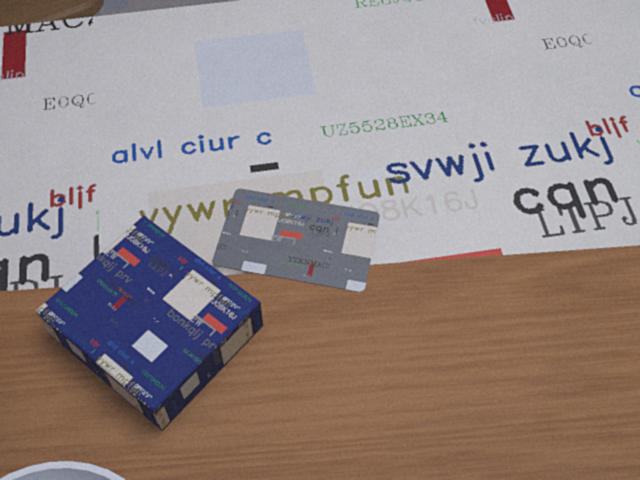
the surface at (597, 109) camera distance (cm):
53
the surface at (484, 209) depth value (cm):
49
the card at (297, 239) distance from lens (cm):
48
the surface at (105, 255) / the surface at (207, 306) distance (cm):
6
